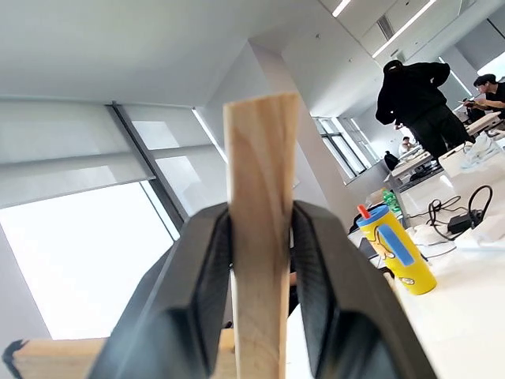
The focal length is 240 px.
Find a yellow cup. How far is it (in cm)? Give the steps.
Location: (388, 237)
Edges: (385, 261), (412, 242)
Size in the image = √((412 - 385)² + (261 - 242)²) = 33 px
True size ≈ 7.5 cm
Distance = focal length × true size / size in the image = 240 × 7.5 / 33 = 54.5 cm
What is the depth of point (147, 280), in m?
0.06
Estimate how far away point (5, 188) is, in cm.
154.3
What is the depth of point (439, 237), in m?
0.73
